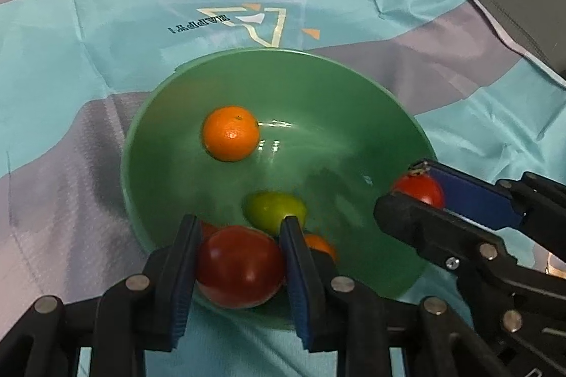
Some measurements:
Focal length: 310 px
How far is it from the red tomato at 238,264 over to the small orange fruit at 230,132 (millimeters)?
153 mm or so.

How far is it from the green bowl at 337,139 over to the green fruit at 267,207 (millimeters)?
102 mm or so.

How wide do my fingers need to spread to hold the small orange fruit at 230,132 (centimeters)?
About 4.6 cm across.

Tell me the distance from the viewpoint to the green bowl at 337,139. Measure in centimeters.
About 26.8 cm.

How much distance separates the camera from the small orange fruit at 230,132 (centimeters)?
I'd say 23.9 cm.

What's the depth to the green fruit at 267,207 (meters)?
Estimated at 0.209 m.

